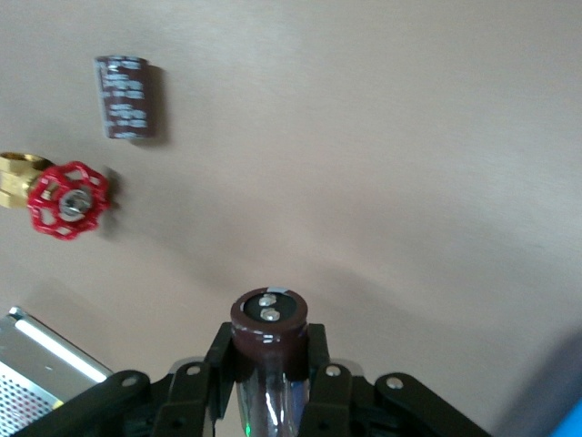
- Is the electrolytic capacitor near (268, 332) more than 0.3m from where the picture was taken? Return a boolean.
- false
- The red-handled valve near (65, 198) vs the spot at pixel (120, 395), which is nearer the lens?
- the spot at pixel (120, 395)
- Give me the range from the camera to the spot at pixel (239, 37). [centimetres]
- 21.3cm
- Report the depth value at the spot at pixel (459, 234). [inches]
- 9.0in
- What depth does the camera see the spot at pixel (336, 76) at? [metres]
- 0.213m
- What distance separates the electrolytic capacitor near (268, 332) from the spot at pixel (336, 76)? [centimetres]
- 15.7cm
